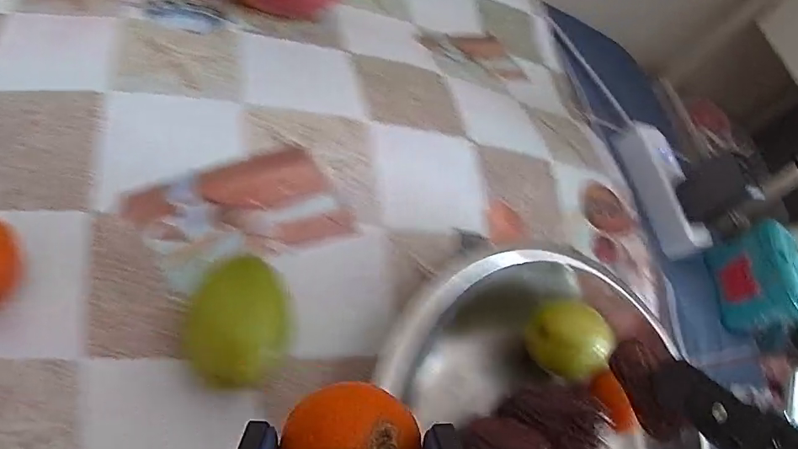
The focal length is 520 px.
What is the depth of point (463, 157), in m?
0.27
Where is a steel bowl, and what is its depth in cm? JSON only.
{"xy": [454, 355], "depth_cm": 23.1}
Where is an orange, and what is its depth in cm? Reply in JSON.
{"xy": [351, 438], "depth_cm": 10.8}
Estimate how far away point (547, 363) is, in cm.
23.1
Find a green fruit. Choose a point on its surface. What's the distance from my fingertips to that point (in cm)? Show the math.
Where the fingertips would meet: pixel (343, 434), depth ≈ 13.1 cm
Green fruit: pixel (239, 309), depth ≈ 16.6 cm
Ahead = object depth − fingertip depth = 16.6 − 13.1 = 3.5 cm
Right of the fingertips ≈ -3.4 cm
Down from the fingertips ≈ -3.2 cm
Straight-line distance = √(ahead² + right² + down²) = √(3.5² + (-3.4)² + (-3.2)²) = 5.8 cm
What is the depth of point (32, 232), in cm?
17.5
